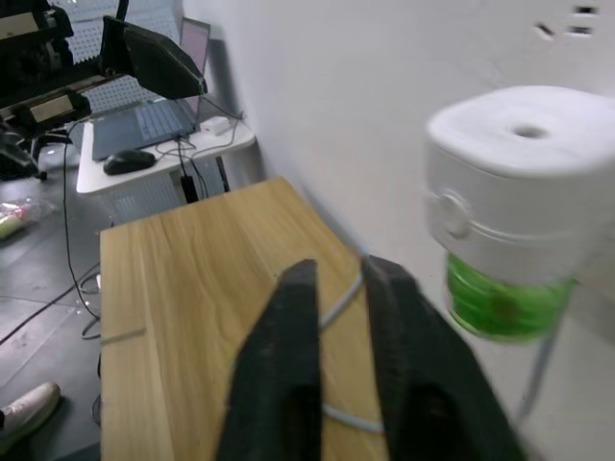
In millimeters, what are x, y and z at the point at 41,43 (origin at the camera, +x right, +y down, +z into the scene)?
(-126, -89, 170)

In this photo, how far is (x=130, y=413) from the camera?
351mm

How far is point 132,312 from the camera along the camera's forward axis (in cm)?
45.1

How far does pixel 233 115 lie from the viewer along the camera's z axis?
1.007 metres

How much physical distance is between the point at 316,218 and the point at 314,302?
50.4cm

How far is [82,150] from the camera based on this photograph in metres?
0.937

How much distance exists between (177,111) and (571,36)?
1.038m

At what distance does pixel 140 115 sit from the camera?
1.038m

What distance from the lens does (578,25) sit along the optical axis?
0.149 meters

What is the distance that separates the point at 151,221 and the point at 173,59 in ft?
1.631

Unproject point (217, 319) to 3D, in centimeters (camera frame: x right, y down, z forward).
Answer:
(-10.8, 10.2, 43.7)

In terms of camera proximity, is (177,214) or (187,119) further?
(187,119)

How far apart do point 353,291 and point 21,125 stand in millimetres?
338

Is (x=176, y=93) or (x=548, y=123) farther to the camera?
(x=176, y=93)

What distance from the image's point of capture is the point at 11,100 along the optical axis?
0.559 ft

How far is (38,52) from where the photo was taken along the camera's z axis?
173mm

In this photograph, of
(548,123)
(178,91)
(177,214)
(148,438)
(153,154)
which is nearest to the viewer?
(548,123)

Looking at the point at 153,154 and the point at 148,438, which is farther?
the point at 153,154

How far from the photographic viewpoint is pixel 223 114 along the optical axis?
40.57 inches

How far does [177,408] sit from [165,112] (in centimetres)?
89.3

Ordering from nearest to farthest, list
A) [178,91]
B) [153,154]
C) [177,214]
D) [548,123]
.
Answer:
[548,123], [178,91], [177,214], [153,154]

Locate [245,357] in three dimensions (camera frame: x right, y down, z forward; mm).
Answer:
(-12, 23, 68)

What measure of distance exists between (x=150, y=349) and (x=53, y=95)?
0.300 m
